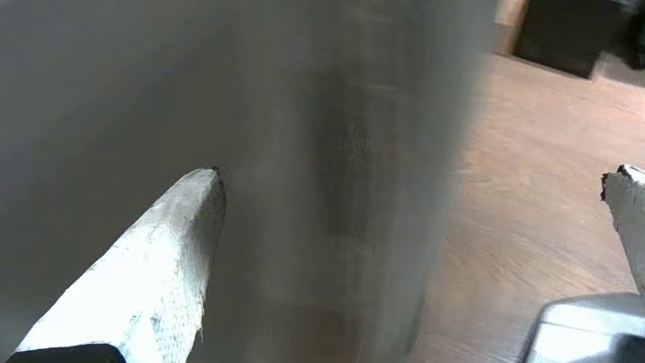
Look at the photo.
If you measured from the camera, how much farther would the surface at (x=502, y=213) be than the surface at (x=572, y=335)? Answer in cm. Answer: 46.7cm
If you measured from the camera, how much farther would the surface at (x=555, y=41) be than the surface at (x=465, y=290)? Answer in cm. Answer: 45.6cm
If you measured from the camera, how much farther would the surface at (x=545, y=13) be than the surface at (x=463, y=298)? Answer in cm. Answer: 44.6cm
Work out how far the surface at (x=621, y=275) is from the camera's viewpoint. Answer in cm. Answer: 94.5cm
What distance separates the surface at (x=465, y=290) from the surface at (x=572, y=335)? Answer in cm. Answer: 33.2cm
